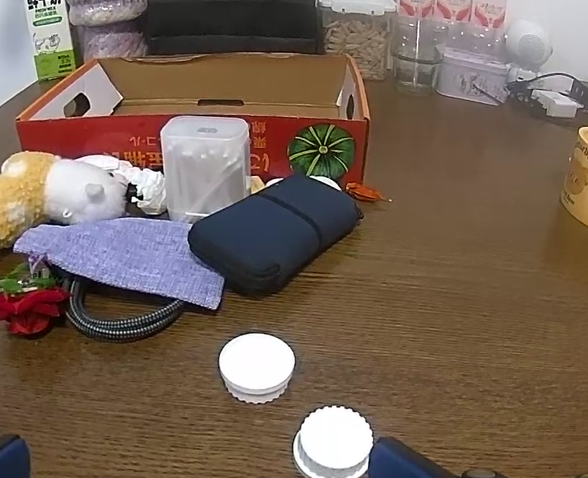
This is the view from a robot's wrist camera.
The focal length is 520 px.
Q: distance from camera to the spot at <316, 469>? Use a full sentence.
A: Along the camera's viewing axis, the spot at <316, 469> is 0.233 m out.
Q: I need to know which is nearer the camera, the spot at <139, 265> or the spot at <258, 25>. Use a full sentence.
A: Of the two, the spot at <139, 265> and the spot at <258, 25>, the one nearest the camera is the spot at <139, 265>.
Q: Work out which of the spot at <258, 467> and the spot at <87, 77> is closer to the camera. Use a full sentence.
A: Of the spot at <258, 467> and the spot at <87, 77>, the camera is closer to the spot at <258, 467>.
Q: How far is the spot at <179, 309> from where the picture was taken? Use a full sentence.
A: The camera sees the spot at <179, 309> at a depth of 0.321 m.
Q: Distance of the spot at <92, 200> relative to the spot at <258, 25>? Reply in plain English.
A: Straight-line distance, the spot at <258, 25> to the spot at <92, 200>: 0.473 m.
Q: What depth does the camera see the spot at <92, 200> at? Use a full sentence.
A: The depth of the spot at <92, 200> is 0.386 m.
